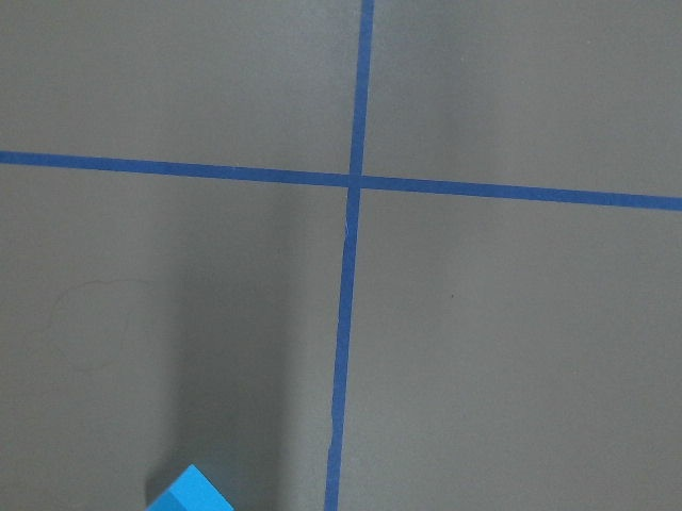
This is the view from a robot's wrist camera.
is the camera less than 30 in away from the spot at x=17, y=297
Yes.
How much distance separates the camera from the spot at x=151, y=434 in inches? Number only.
14.9
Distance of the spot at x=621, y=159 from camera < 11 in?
No.
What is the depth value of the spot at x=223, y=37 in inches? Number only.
15.6
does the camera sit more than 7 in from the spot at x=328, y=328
Yes.
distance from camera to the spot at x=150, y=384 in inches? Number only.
15.0
